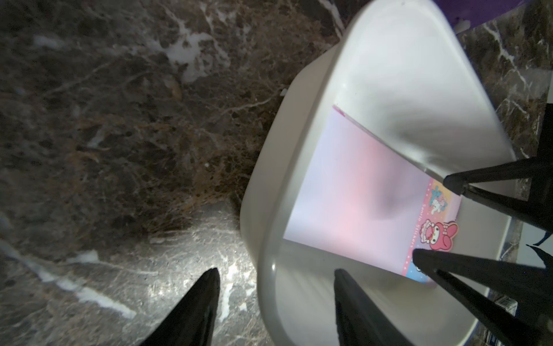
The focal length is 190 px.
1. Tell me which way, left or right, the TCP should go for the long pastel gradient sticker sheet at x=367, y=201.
Right.
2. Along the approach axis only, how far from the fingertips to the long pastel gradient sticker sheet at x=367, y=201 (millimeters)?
Around 78 millimeters.
